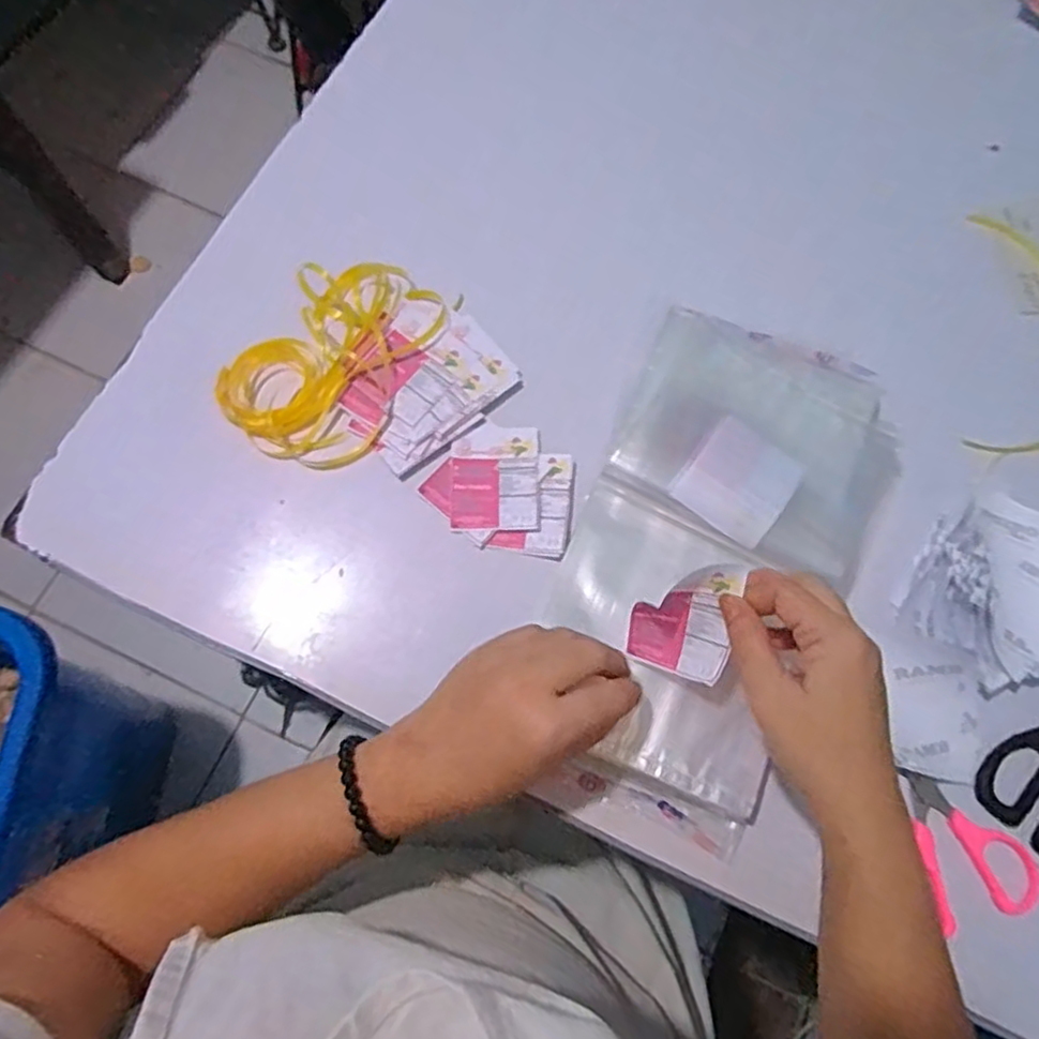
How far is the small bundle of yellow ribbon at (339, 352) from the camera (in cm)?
50.7
